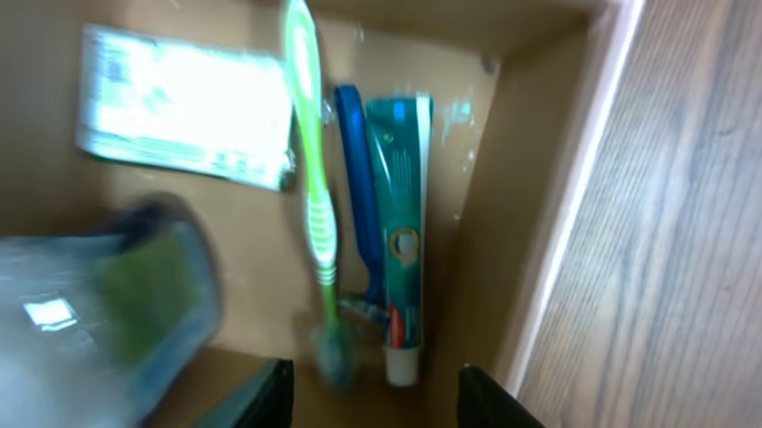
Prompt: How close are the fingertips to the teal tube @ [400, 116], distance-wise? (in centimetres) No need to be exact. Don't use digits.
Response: fourteen centimetres

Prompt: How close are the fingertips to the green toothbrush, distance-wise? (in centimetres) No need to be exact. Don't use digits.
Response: thirteen centimetres

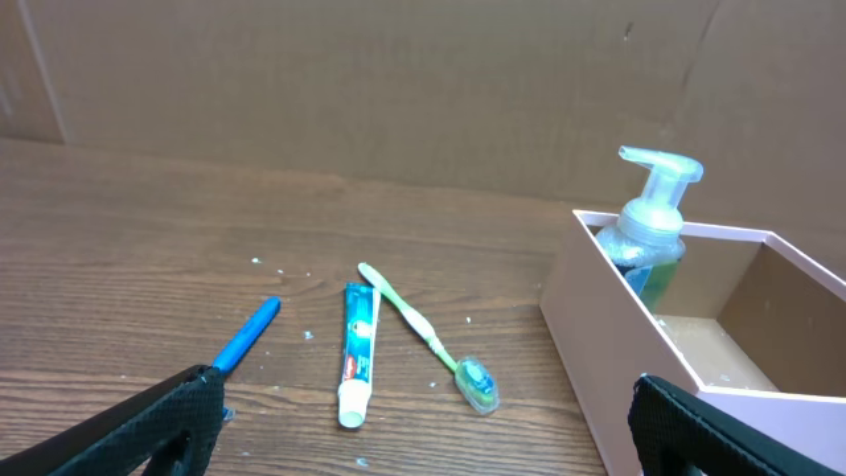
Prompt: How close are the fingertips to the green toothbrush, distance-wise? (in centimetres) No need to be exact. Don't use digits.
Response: twenty-two centimetres

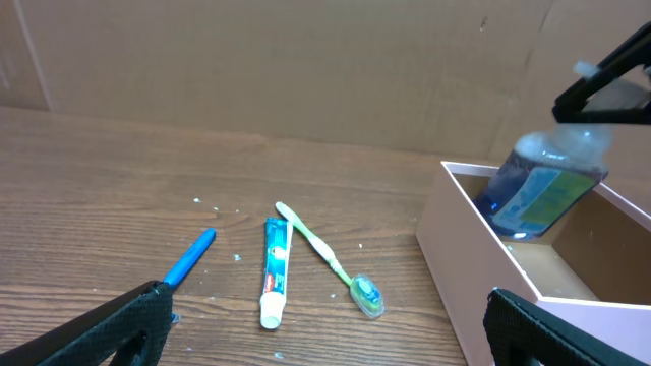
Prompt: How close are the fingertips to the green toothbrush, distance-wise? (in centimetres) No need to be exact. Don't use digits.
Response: twenty-two centimetres

